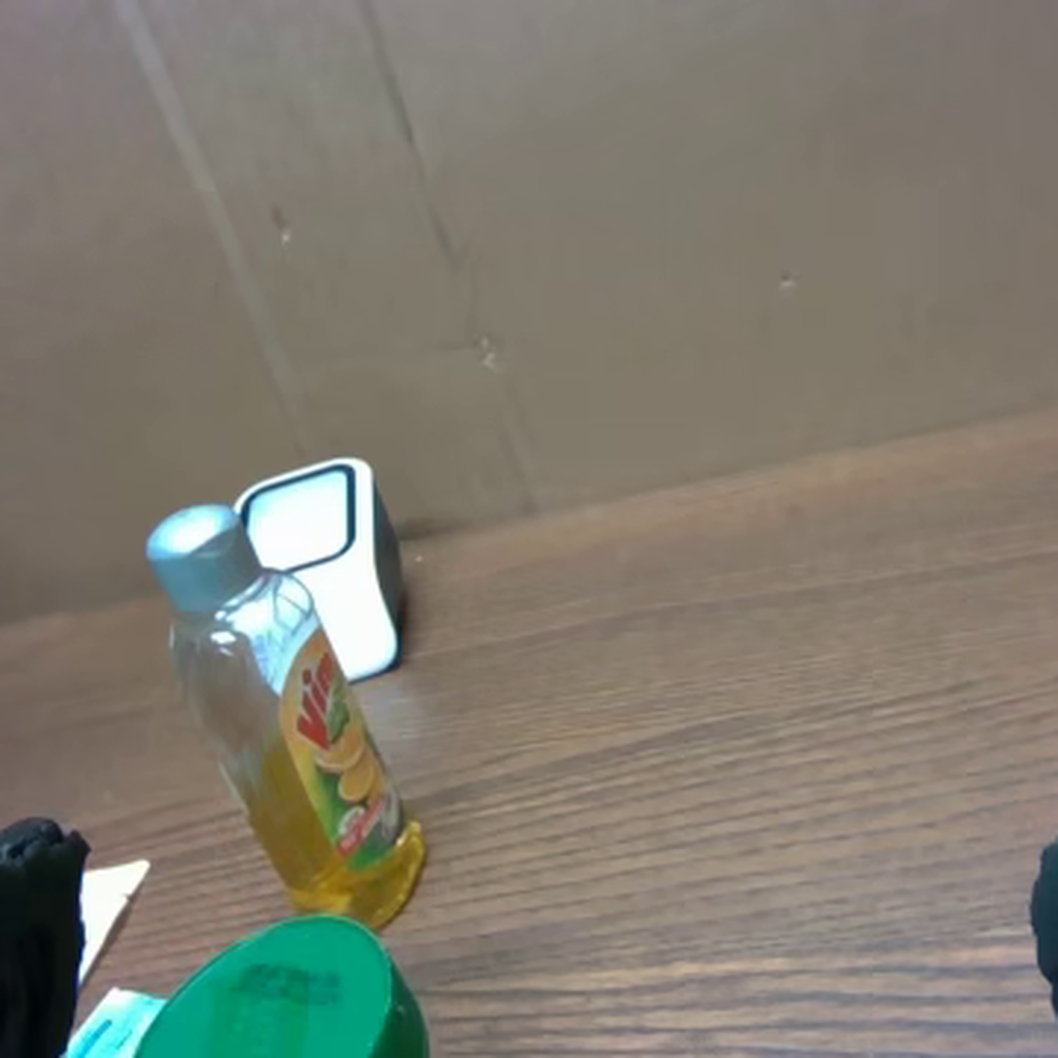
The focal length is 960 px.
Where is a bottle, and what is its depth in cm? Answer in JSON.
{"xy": [268, 692], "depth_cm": 31.5}
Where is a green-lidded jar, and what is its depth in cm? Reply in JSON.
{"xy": [301, 997], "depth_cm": 22.6}
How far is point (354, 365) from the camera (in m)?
0.63
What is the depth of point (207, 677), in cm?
31.3
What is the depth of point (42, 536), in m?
0.72
